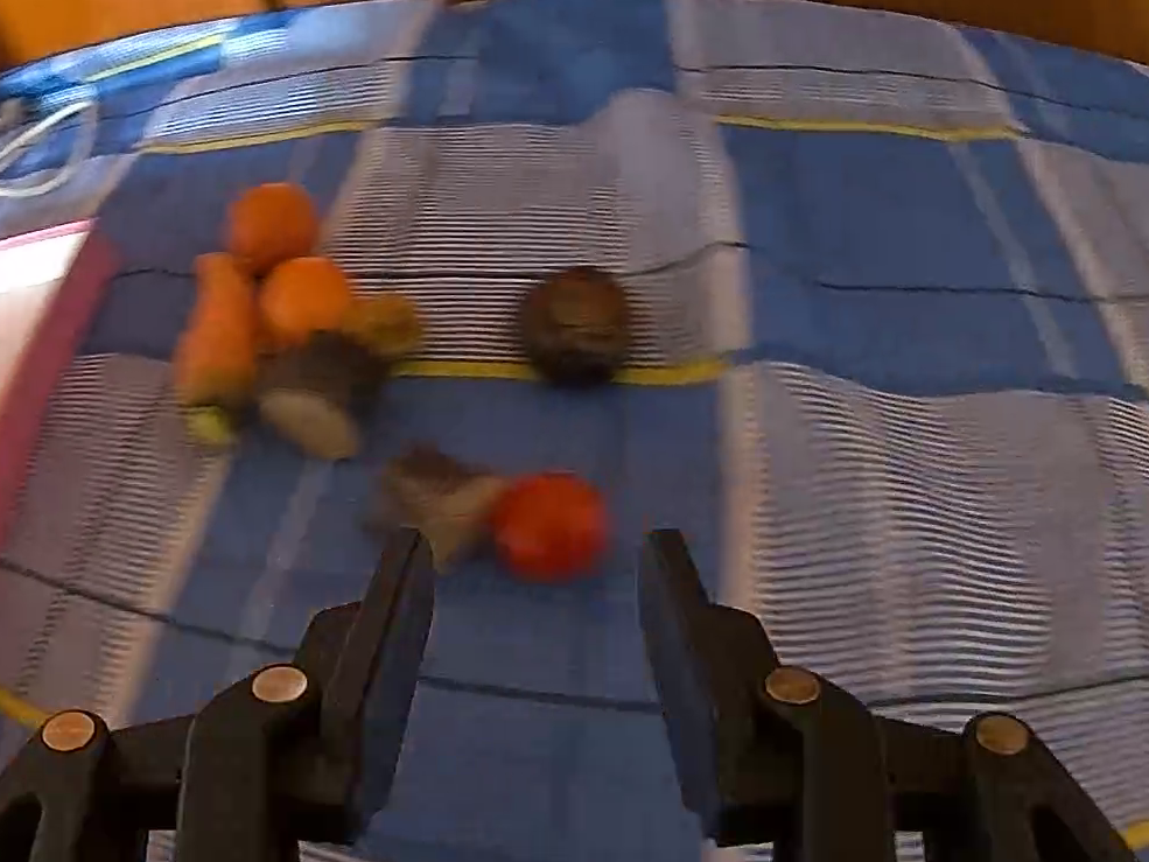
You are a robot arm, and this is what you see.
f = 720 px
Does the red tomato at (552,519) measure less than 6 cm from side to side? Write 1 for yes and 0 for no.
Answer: 1
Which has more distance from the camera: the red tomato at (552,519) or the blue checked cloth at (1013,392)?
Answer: blue checked cloth
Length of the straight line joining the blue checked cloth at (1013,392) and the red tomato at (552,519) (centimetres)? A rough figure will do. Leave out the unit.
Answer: 17
